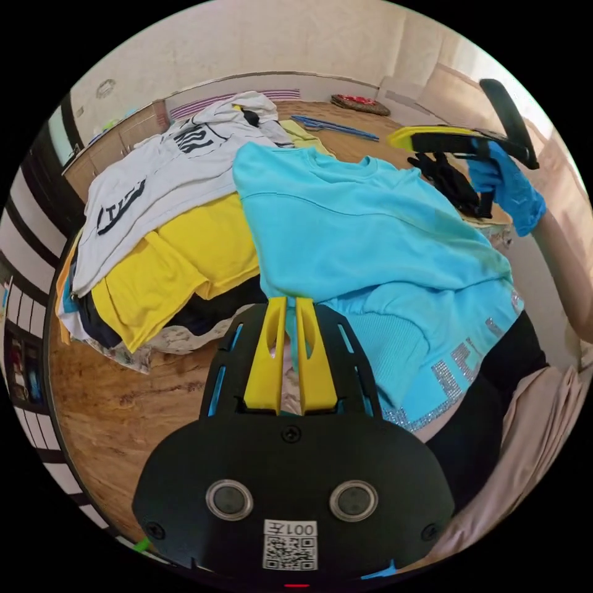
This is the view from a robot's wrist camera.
Operator: the depth at the point at (373, 303), in centimetres? Number only.
Robot: 14.7
Operator: the depth at the point at (327, 382), in centimetres? Number only.
Robot: 6.9
Operator: the depth at the point at (210, 277), in centimetres? Number only.
Robot: 20.7
